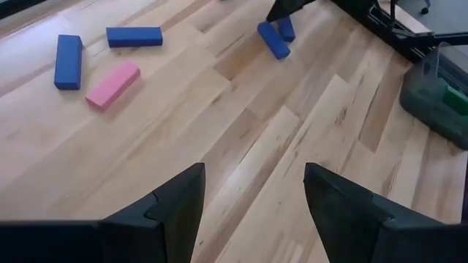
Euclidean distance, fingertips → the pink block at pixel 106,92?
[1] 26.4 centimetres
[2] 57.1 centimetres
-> 1
